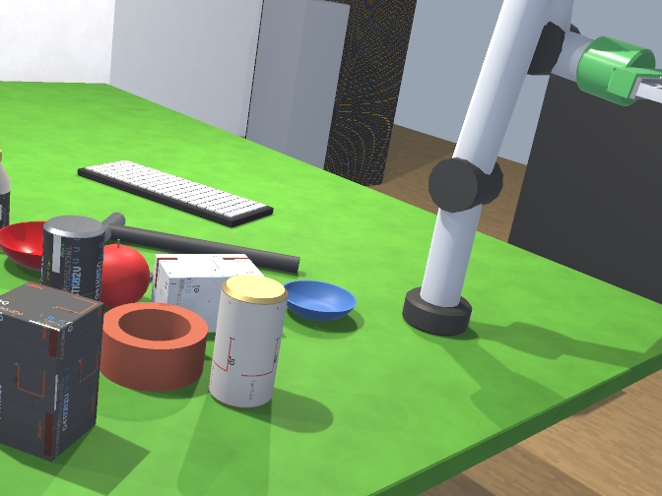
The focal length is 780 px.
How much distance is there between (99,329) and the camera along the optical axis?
2.210ft

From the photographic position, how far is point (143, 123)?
1977mm

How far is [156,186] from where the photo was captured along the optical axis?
1.405m

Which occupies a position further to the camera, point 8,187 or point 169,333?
point 8,187

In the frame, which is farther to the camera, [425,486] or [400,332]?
[400,332]

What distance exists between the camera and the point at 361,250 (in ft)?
4.286

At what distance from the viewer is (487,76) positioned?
0.939 metres

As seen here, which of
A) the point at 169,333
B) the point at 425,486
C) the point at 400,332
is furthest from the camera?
the point at 400,332

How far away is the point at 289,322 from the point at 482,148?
32.2 cm

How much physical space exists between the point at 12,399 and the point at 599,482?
160.7 centimetres

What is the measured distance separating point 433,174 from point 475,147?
2.44 inches

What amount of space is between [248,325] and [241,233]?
55.6cm

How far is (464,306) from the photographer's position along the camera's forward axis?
1047mm

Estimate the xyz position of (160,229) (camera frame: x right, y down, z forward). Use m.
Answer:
(-0.274, -0.029, 1.240)

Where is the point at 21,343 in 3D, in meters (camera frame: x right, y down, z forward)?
(-0.252, 0.078, 0.623)

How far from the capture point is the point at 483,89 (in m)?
0.944

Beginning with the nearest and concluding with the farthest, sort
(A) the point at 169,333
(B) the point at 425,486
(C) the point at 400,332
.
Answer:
(B) the point at 425,486 → (A) the point at 169,333 → (C) the point at 400,332

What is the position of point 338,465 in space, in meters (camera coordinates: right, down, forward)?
(0.007, 0.199, 0.718)

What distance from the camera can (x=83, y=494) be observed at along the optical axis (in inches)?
24.34

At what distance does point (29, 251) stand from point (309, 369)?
0.446 meters

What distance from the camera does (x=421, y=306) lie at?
3.371ft

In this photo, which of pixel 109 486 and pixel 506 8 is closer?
pixel 109 486

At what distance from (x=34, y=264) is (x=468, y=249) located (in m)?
0.555
